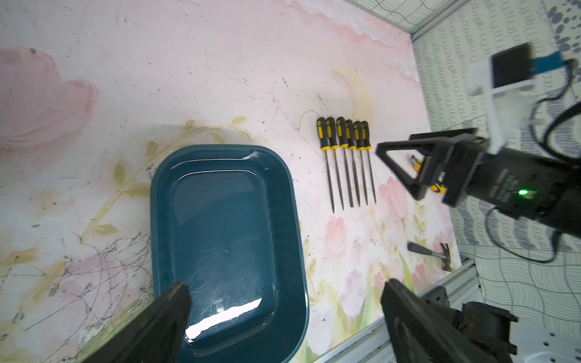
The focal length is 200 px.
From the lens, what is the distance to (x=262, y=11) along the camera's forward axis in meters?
0.395

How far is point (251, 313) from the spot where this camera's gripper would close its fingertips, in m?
0.234

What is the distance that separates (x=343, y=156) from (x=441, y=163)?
23.4 centimetres

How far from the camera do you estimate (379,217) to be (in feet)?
1.498

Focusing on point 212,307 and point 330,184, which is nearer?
point 212,307

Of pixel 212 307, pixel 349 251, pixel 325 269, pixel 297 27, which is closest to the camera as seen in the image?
pixel 212 307

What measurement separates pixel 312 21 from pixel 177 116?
0.374 meters

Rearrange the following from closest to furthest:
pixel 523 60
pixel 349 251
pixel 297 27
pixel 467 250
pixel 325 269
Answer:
pixel 523 60 < pixel 325 269 < pixel 349 251 < pixel 297 27 < pixel 467 250

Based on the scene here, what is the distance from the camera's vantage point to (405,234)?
491 mm

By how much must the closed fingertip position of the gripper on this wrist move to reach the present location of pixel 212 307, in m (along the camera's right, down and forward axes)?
(-0.095, 0.108, 0.168)

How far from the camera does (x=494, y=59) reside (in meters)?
0.195

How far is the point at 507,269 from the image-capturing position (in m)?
0.571

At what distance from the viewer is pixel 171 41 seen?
30.1cm

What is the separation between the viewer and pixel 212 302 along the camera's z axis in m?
0.264

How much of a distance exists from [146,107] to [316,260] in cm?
33.8

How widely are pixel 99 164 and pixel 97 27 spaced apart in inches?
6.61

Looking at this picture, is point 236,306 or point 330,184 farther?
point 330,184

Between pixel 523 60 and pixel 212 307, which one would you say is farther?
pixel 212 307

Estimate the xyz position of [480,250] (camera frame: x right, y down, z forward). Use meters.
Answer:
(0.592, 0.212, 0.619)

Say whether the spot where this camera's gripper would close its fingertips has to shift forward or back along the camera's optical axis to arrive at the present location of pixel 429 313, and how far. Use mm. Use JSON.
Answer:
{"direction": "back", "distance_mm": 23}

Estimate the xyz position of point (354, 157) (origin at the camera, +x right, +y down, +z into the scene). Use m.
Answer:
(0.150, -0.040, 0.452)

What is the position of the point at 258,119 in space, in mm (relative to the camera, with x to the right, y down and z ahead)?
(-48, -92, 349)

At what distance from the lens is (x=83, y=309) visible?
0.210 m

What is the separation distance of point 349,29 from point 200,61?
41.3cm

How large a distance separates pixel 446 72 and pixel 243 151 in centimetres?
77.3

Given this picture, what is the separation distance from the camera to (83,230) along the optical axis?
0.723ft

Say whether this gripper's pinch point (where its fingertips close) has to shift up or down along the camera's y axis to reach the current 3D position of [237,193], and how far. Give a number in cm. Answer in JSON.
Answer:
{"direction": "up", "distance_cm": 2.7}
